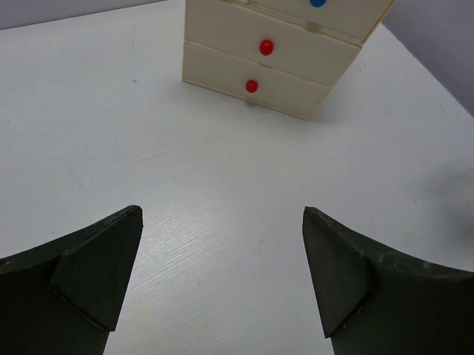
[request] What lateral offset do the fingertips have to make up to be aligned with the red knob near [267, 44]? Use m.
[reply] Roughly 0.050 m to the right.
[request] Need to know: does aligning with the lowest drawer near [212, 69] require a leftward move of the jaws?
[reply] Yep
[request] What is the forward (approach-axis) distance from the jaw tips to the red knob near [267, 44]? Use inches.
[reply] Estimated 11.4 in.
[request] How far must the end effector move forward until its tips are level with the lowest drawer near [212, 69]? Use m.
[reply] It's 0.326 m.
